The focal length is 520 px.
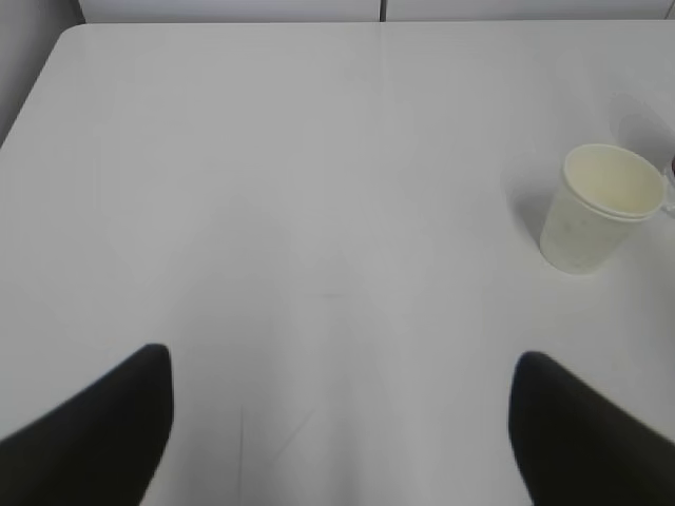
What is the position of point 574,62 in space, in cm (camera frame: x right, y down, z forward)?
(28.5, -21.5, 63.7)

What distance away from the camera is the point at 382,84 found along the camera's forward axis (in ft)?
1.979

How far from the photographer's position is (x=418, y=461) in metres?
0.333

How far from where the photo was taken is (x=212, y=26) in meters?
0.681

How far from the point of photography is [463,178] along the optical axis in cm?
50.2

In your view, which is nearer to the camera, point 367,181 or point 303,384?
point 303,384

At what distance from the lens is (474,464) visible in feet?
1.087

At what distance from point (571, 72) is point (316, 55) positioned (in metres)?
0.307

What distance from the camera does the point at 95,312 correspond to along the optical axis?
0.399 m

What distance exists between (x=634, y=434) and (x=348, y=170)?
0.437m

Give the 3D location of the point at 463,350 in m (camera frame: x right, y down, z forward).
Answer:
(0.091, 0.083, 0.384)

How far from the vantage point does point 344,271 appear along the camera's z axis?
42.9 centimetres

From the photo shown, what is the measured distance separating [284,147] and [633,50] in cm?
46.8

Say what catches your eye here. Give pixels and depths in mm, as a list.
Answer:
- cup (599, 209): 366 mm

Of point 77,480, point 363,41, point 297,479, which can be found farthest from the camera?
point 363,41

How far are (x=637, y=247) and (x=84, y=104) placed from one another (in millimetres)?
568

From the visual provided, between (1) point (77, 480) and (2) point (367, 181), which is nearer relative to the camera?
(1) point (77, 480)

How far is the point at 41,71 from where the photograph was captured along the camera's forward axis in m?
0.603
